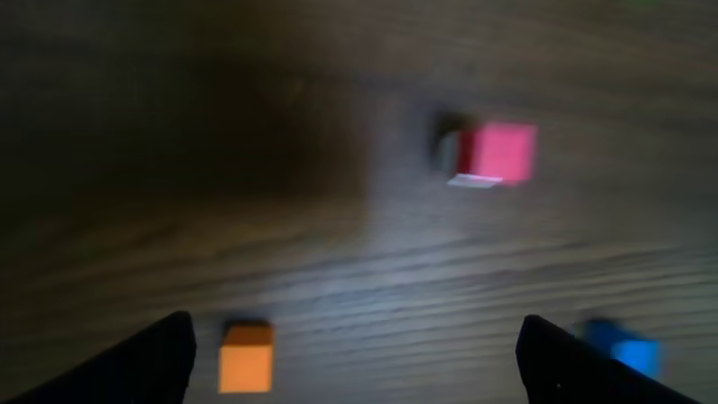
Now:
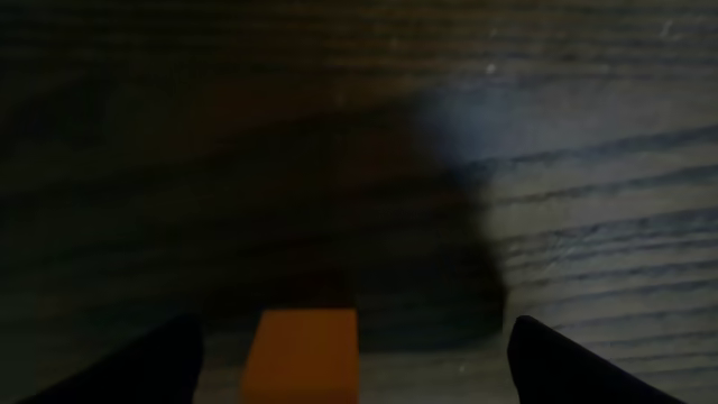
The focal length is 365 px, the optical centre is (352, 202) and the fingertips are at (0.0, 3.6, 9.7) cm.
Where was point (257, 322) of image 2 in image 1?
[228, 327]
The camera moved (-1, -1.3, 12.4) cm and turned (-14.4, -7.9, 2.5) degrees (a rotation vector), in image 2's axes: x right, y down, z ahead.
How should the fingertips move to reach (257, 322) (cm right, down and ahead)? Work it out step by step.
Match in image 1: (228, 327)
Lens distortion: small
Corrected for the turn = (228, 327) rotated by (14.4, 7.9, -2.5) degrees = (290, 232)
Shift in y = 232 - 322 = -90 px
Pixels from centre = 232 - 202 = 30 px
Depth = (focal length × move down - pixels from centre × move ahead) / shift = (365 × (-1.3) - 30 × 12.4) / (-90) = (-474.5 - 372) / (-90) = -846.5 / (-90) = 9.4 cm
Right of the camera = (x - centre x) × depth / focal length = (257 - 352) × 9.4 / 365 = -2.4 cm
Down from the camera = (y - centre y) × depth / focal length = (322 - 202) × 9.4 / 365 = 3.1 cm
Offset = (right, down, depth) - fingertips = (-2.4, 3.1, 9.4) - (0.0, 3.6, 9.7) = (-2.4, -0.5, -0.3) cm
Between the fingers? maybe
